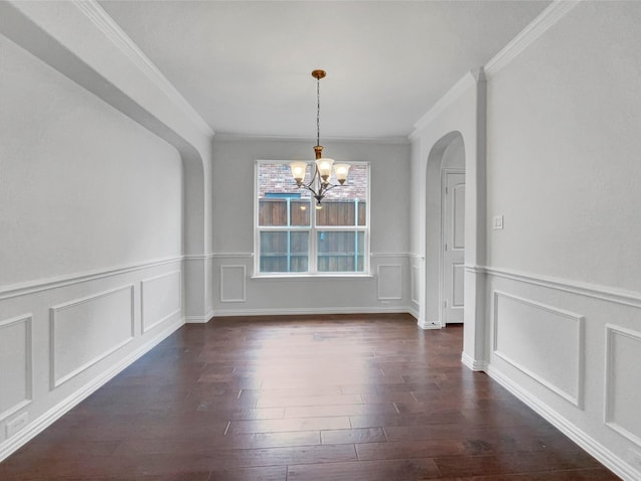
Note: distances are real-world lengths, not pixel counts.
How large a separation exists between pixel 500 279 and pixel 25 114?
3532 millimetres

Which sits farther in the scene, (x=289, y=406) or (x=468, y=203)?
(x=468, y=203)

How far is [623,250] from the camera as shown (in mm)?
1726

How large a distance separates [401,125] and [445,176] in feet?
2.96

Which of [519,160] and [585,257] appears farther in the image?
[519,160]

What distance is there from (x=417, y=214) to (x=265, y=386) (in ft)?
10.6

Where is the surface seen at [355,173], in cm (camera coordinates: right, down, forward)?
(54, -103, 517)

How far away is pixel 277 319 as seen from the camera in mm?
4810

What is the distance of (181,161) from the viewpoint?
14.7 feet

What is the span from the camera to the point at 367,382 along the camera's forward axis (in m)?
2.78

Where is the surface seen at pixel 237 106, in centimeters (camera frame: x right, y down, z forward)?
(-93, -151, 376)

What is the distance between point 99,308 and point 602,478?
3472 mm

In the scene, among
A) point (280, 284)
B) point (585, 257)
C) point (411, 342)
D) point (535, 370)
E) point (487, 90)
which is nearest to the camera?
point (585, 257)

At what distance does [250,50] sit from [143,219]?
1.98 meters

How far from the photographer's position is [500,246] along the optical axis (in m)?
2.80

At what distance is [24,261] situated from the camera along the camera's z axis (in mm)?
1996

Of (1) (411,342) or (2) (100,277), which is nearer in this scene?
(2) (100,277)

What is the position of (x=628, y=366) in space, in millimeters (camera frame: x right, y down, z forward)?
(1573, 645, 1710)

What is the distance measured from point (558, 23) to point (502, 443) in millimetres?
2639

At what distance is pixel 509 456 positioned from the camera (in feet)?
6.17

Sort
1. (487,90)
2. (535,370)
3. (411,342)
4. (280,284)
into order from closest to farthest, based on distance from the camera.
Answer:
(535,370) < (487,90) < (411,342) < (280,284)

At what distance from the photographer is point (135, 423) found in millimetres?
2209

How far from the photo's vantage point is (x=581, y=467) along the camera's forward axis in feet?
5.89
